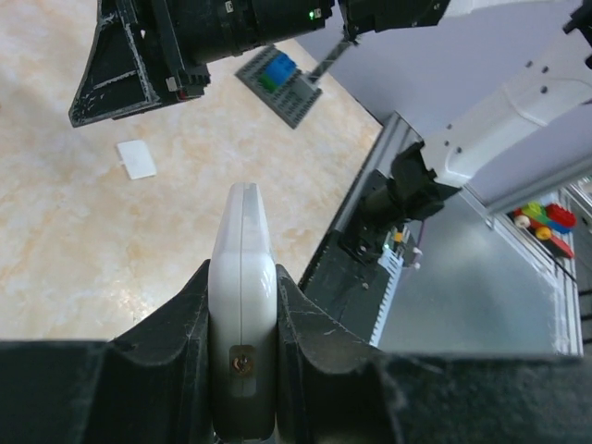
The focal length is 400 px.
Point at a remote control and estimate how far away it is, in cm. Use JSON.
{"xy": [242, 223], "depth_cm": 11.7}
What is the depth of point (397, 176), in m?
0.55
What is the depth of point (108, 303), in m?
0.39
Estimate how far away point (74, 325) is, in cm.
36.4
